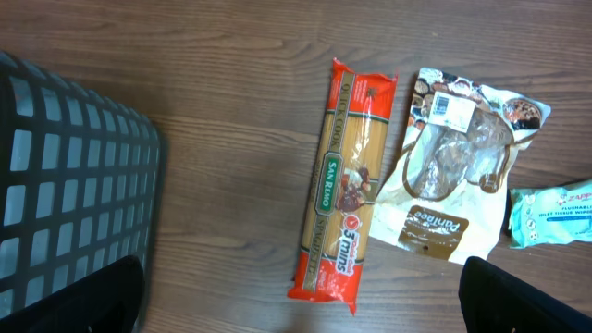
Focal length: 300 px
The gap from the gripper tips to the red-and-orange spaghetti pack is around 279 mm.
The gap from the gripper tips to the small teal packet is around 400 mm.
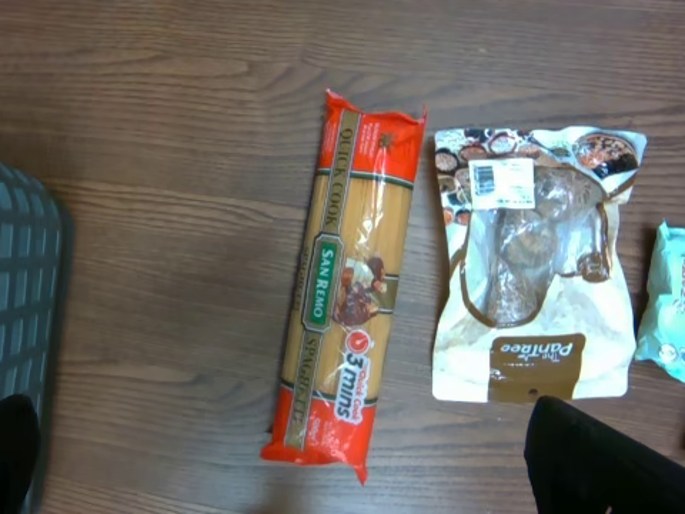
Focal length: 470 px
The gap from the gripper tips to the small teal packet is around 413 mm.
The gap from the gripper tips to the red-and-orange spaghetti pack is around 280 mm.
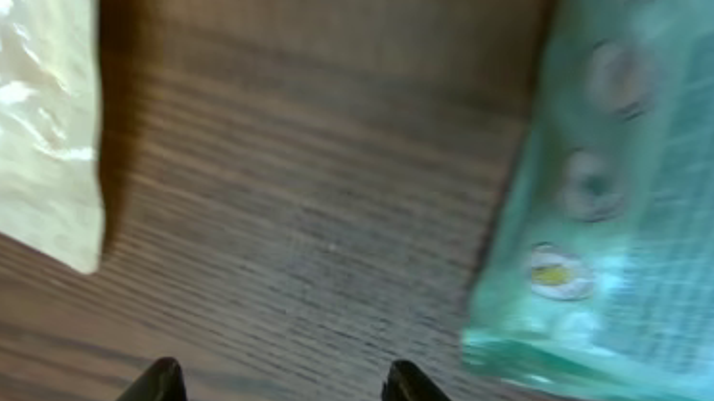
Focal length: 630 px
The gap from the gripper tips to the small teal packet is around 92 mm.
